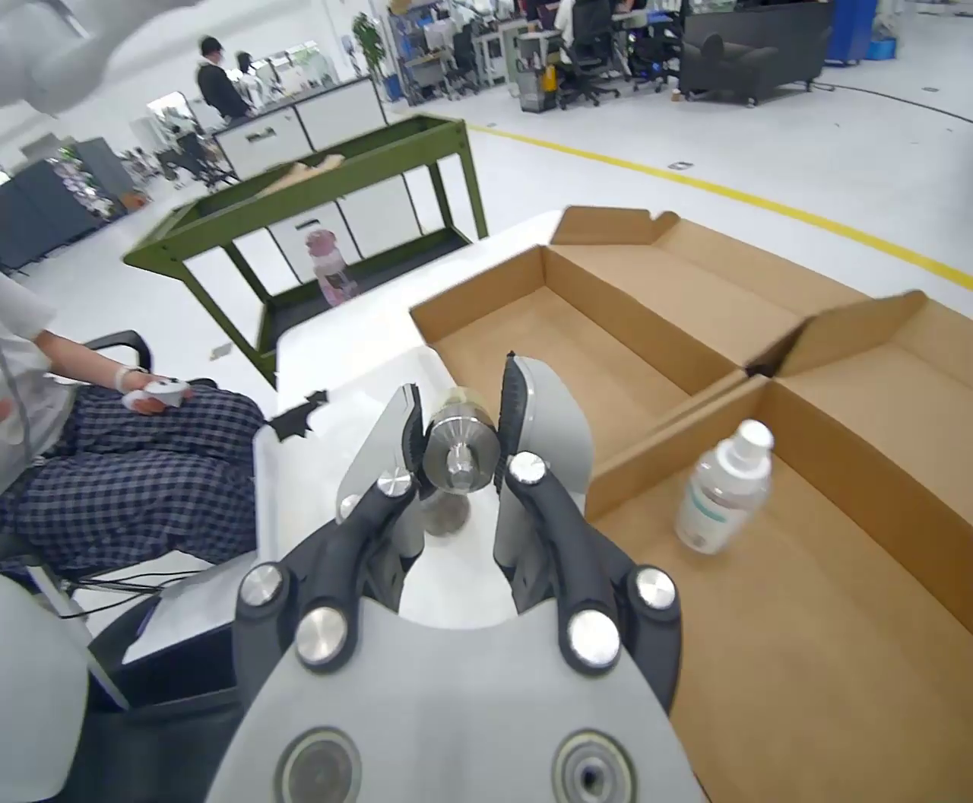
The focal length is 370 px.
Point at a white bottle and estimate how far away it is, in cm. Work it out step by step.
Position in the image: (721, 487)
Edges: (698, 461), (755, 512)
Apparent size = sqrt((755 - 698)**2 + (512 - 461)**2) = 76 px
Actual size ~ 4.3 cm
Distance = focal length * actual size / apparent size = 370 * 4.3 / 76 = 20.9 cm
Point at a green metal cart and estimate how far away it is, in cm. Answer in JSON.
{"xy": [319, 198], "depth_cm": 72.0}
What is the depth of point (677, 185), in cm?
200.1
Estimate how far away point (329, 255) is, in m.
0.98
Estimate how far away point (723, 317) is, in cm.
37.2
